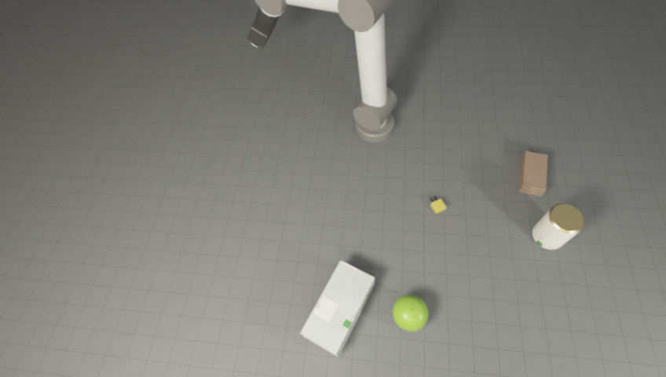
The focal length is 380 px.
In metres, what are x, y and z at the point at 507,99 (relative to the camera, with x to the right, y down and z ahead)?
(0.532, -0.271, 1.158)

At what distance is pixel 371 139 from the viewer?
1108 millimetres

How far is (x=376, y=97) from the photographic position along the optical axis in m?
0.99

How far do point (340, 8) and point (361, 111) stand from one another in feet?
1.00

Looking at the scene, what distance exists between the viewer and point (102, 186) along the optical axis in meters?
1.13

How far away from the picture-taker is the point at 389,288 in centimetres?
91.3

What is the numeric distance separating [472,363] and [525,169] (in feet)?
1.66

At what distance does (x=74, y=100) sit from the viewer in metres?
1.32

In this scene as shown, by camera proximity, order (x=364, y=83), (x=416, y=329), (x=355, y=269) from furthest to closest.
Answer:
(x=364, y=83)
(x=355, y=269)
(x=416, y=329)

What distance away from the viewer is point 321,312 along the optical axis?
0.84 metres

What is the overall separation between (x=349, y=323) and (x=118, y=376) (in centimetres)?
54.6

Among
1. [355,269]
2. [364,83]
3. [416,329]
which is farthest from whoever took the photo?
[364,83]

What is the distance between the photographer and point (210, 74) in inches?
52.20

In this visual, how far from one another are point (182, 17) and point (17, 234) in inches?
37.46

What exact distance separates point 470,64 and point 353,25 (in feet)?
1.95

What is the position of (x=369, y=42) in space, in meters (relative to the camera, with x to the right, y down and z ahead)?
(0.081, -0.326, 0.846)

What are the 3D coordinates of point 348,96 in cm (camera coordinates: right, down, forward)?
(4.9, -29.3, 121.9)

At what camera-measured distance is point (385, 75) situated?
3.133 feet

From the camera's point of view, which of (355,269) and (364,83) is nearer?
(355,269)

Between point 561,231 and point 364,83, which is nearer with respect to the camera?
point 561,231

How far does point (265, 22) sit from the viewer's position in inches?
39.13

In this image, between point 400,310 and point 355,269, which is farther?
point 355,269

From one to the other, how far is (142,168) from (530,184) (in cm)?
109.9
